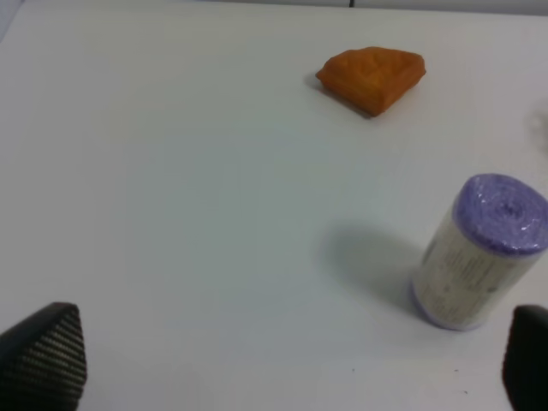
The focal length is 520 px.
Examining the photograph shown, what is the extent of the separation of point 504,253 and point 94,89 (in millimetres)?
436

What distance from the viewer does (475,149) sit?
50.7 cm

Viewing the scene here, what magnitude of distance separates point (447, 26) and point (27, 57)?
498 millimetres

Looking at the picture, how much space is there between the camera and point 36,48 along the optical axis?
0.605 meters

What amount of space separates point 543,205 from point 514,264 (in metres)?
0.042

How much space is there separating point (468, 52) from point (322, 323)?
1.309 feet

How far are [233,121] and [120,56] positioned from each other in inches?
6.76

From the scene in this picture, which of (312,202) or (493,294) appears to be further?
(312,202)

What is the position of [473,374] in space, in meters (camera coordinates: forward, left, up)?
(0.360, -0.138, -0.118)

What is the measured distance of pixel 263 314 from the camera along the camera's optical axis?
0.387m

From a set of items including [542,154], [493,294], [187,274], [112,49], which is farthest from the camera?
[112,49]

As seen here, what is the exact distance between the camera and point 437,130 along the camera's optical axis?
52.4 cm

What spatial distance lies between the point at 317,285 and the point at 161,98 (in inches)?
10.77

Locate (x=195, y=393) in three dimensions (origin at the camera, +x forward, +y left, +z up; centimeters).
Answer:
(34.9, 5.1, -12.7)

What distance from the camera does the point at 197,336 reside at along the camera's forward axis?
0.376 metres

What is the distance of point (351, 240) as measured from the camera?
0.434 metres

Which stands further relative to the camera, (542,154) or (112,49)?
(112,49)

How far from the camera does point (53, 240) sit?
0.429 m

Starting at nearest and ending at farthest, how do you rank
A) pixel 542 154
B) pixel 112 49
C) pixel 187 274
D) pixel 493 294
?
pixel 493 294 < pixel 187 274 < pixel 542 154 < pixel 112 49

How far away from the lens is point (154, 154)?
495 millimetres

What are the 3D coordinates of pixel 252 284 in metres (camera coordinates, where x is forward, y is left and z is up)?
(0.404, 0.016, -0.064)

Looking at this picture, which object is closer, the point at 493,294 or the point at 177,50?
the point at 493,294

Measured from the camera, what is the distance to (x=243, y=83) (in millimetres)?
570
